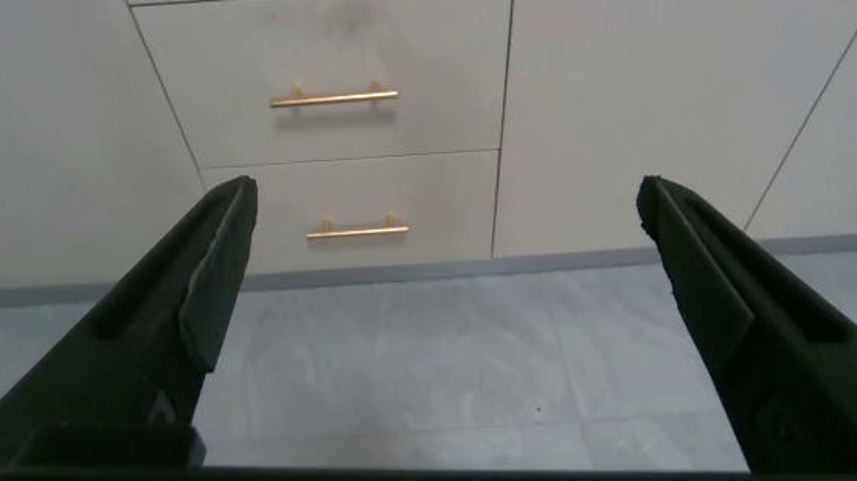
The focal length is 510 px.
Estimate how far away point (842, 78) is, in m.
0.648
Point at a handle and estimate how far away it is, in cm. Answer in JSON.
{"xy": [294, 101], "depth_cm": 60.1}
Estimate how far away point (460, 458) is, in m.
0.691
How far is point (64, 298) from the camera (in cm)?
89.4
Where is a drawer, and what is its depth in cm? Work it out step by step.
Location: (413, 39)
Edges: (167, 88), (503, 65)
Span in pixels = sqrt((503 - 167)**2 + (88 - 65)**2) = 337 px
Physical span ~ 39.2 cm
Distance = focal length * physical span / span in pixels = 510 * 39.2 / 337 = 59.3 cm
